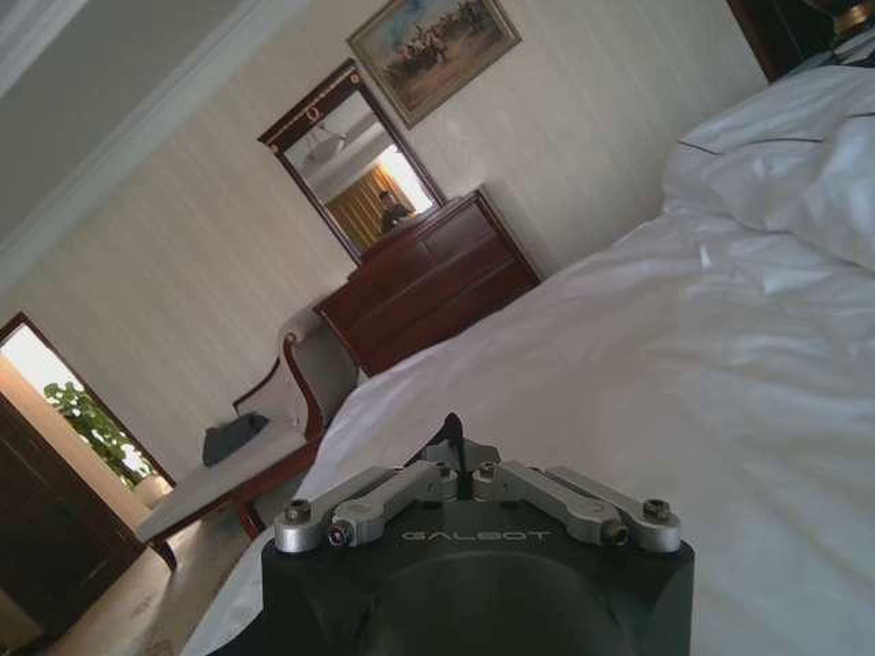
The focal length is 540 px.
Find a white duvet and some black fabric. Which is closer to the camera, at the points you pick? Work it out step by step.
White duvet: at (691, 368), depth ~ 62.0 cm
Black fabric: at (223, 440), depth ~ 361.0 cm
Depths: 62.0 < 361.0
Closer to the camera: white duvet
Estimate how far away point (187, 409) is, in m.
3.98
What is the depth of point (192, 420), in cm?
400.3
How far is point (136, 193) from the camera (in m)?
3.50
